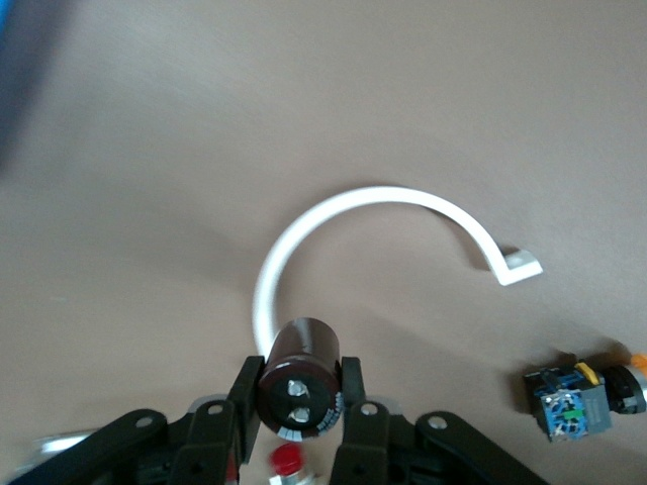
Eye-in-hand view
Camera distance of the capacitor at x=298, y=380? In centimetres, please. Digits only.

13.5

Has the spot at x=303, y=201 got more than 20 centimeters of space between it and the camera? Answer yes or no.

Yes.

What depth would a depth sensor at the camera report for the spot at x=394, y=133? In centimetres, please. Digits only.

24.2

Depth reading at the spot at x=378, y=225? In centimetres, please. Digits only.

25.2

